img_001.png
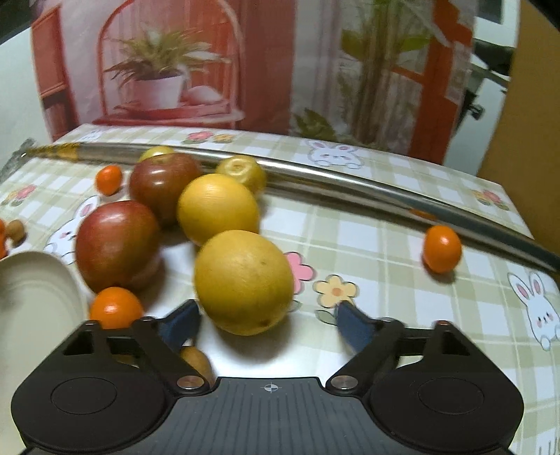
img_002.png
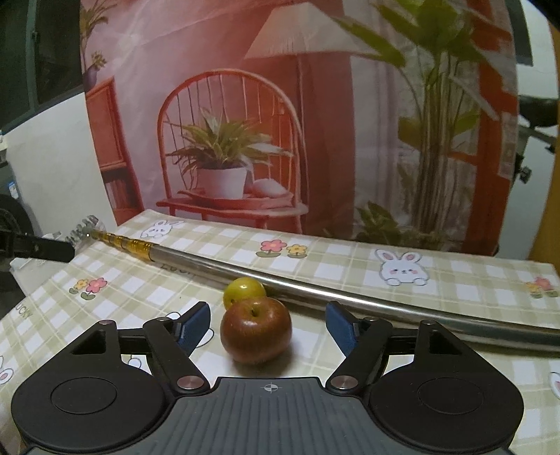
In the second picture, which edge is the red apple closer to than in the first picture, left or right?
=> right
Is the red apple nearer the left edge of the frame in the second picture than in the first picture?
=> no
